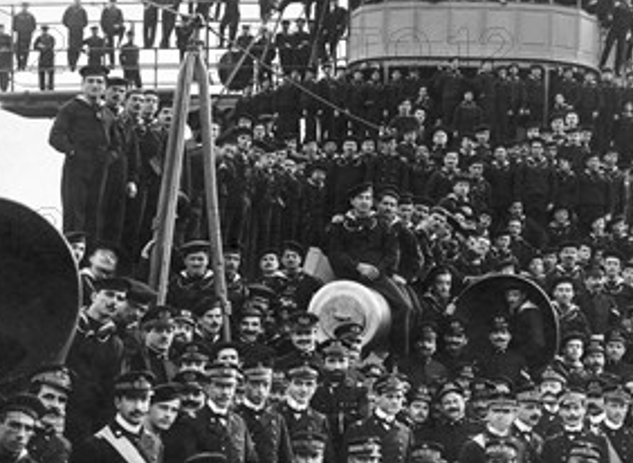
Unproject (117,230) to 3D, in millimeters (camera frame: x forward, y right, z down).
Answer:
(16605, -1875, -14)

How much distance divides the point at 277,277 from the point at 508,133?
29.9 ft

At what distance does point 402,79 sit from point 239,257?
9164 millimetres

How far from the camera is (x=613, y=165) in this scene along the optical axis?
21.4 metres

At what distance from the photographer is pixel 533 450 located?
11.0m

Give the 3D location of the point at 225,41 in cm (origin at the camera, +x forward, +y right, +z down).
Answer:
(2917, -152, -318)

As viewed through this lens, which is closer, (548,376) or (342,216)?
(548,376)

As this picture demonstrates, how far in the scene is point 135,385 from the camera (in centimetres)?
907

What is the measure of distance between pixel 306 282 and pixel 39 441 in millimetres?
6667

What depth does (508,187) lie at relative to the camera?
67.7 ft

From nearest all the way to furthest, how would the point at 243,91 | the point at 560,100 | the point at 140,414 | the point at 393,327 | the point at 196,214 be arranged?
the point at 140,414, the point at 393,327, the point at 196,214, the point at 560,100, the point at 243,91

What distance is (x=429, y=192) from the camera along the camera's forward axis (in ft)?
66.5

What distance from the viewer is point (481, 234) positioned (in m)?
18.4

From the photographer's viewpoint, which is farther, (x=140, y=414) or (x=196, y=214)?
(x=196, y=214)

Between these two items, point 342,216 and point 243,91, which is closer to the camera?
point 342,216

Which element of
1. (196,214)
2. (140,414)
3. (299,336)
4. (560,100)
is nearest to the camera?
(140,414)

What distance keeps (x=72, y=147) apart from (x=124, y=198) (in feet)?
2.72

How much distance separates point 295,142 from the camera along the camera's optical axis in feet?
77.8

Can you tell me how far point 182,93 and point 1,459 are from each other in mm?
4858

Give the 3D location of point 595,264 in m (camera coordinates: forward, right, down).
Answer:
(17.82, 2.88, 0.34)

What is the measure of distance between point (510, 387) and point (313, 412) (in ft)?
7.32

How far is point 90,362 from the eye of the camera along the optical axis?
10216mm

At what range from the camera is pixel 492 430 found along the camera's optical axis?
35.8ft
